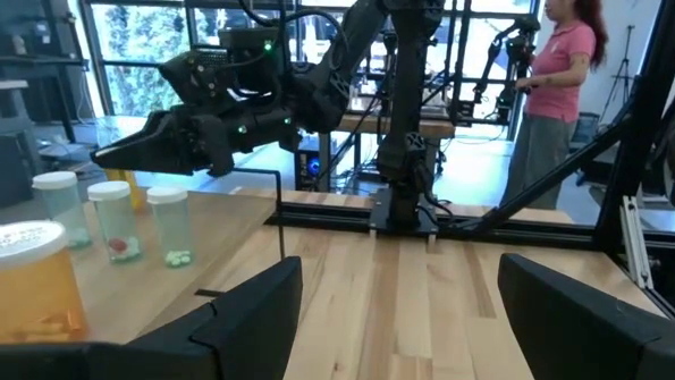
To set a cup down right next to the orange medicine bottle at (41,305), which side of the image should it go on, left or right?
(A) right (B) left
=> B
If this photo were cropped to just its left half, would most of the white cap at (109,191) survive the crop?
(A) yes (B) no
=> A
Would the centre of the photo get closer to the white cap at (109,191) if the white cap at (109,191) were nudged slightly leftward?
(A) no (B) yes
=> A
